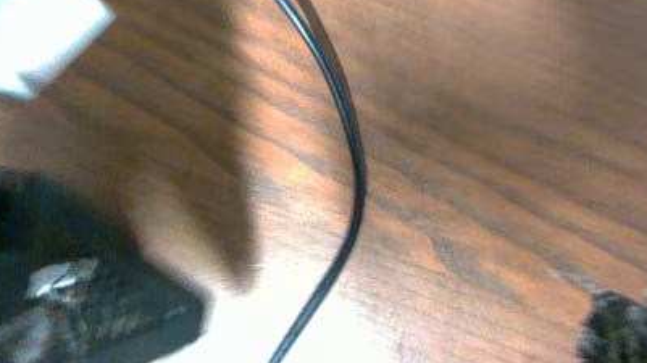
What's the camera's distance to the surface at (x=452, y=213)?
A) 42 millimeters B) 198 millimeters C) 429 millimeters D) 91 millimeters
B
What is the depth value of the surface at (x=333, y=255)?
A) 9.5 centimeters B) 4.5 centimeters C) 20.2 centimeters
C
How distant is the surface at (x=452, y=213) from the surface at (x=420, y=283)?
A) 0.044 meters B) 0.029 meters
B
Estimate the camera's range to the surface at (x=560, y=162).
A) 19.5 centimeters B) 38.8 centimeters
A
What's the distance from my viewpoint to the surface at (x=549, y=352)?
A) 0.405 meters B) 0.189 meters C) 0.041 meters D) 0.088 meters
B
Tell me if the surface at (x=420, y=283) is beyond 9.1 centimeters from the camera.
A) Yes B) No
A
